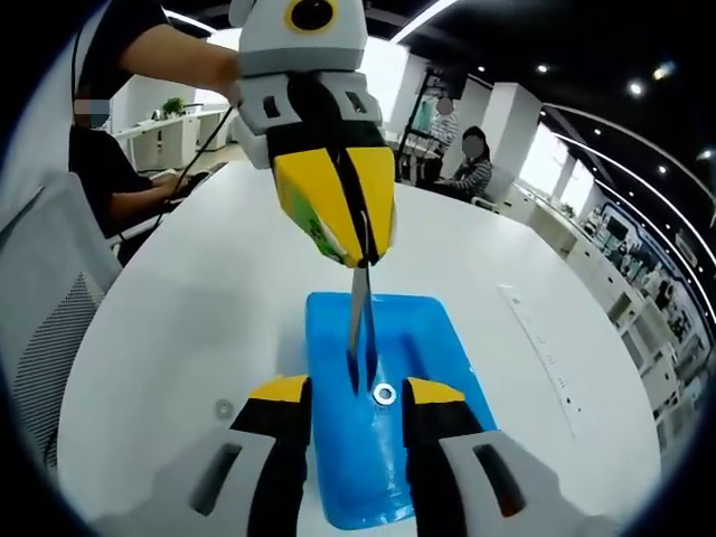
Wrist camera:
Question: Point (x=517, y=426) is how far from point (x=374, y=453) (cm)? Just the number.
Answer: 16.1

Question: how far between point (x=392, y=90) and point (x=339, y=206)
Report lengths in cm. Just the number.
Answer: 453.5

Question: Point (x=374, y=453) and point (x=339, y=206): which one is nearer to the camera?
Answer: point (x=339, y=206)

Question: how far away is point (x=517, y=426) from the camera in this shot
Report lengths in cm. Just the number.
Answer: 16.8

